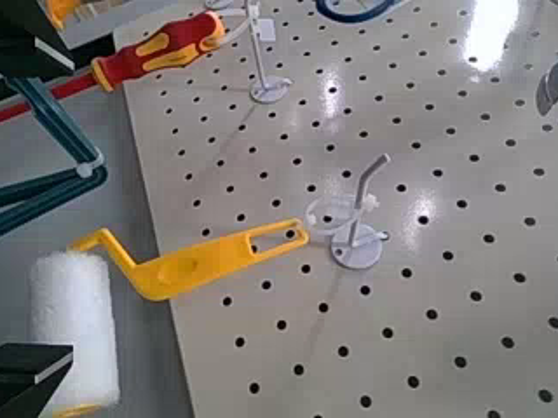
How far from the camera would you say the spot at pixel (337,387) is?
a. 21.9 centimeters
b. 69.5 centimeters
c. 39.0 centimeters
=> a
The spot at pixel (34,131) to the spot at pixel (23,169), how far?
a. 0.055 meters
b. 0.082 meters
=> a
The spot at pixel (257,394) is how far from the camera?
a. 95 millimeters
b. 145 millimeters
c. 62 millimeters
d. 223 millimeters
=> d
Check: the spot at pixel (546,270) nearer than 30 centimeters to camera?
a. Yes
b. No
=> a
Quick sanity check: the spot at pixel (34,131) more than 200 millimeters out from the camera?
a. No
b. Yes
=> b
